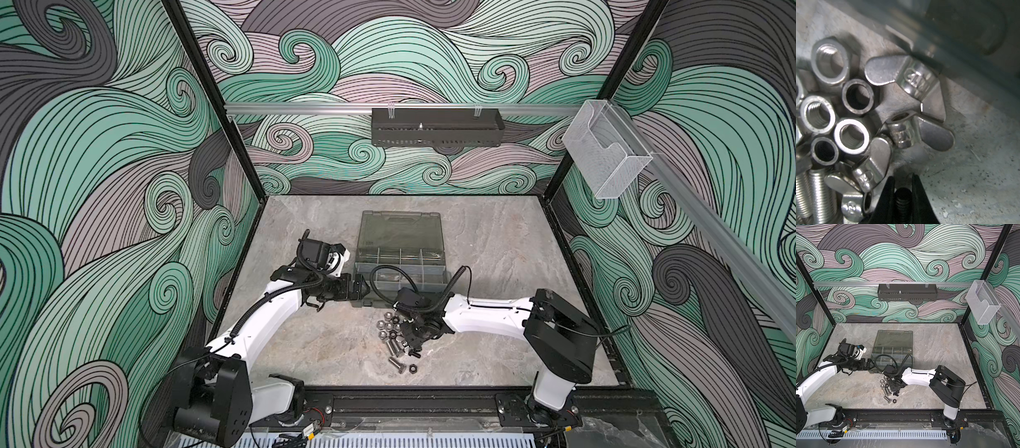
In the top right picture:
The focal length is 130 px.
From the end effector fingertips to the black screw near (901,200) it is 2.0 centimeters.
